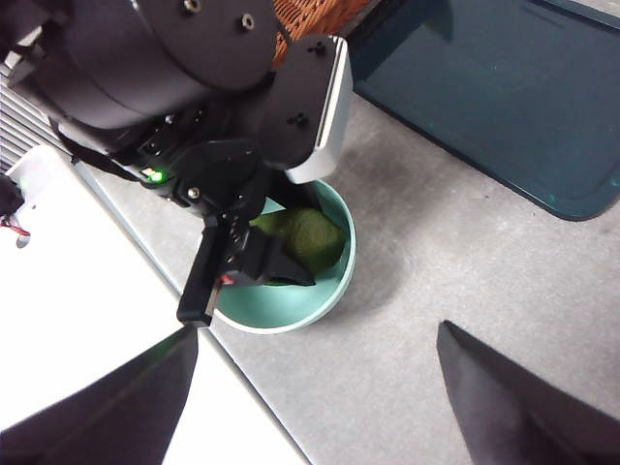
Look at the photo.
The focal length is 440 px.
In the gripper's forward direction, the gap from the tips to the dark tray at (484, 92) measures 271 millimetres.
You point straight at the dark tray after moving 136 millimetres right and 48 millimetres up.
